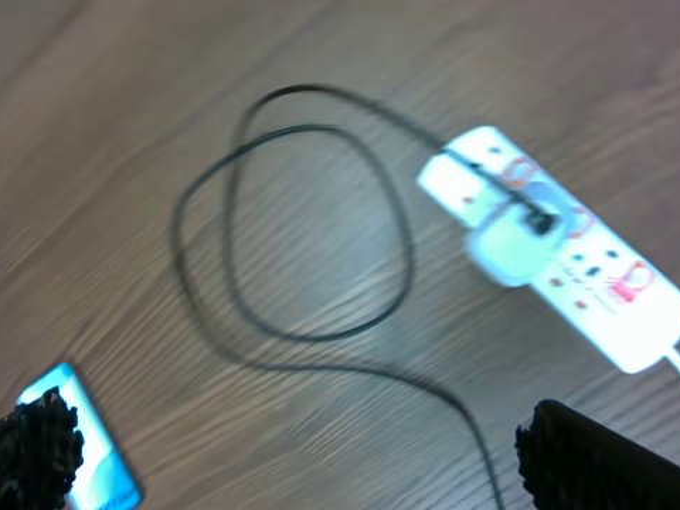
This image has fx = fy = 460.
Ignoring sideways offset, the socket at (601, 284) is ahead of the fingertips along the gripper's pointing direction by 0.211 metres.
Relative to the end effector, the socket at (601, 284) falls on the right.
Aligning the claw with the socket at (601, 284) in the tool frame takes 0.203 metres right and 0.081 metres down.
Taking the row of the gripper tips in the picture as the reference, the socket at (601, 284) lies above it.
